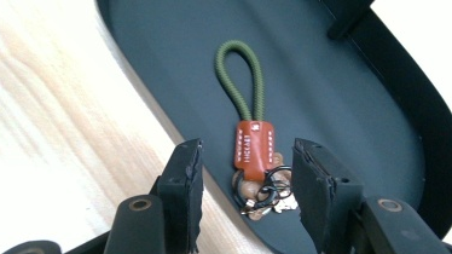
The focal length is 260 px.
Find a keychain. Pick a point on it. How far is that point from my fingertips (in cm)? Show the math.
Where the fingertips would meet: at (246, 160), depth ~ 11.2 cm
Keychain: at (262, 177), depth ~ 17.7 cm
Ahead = object depth - fingertip depth = 17.7 - 11.2 = 6.5 cm
Right of the fingertips ~ 1.6 cm
Down from the fingertips ~ 1.5 cm
Total distance = sqrt(ahead**2 + right**2 + down**2) = sqrt(6.5**2 + 1.6**2 + 1.5**2) = 6.9 cm
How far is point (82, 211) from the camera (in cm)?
17.4
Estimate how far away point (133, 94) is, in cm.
18.7
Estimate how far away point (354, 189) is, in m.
0.07
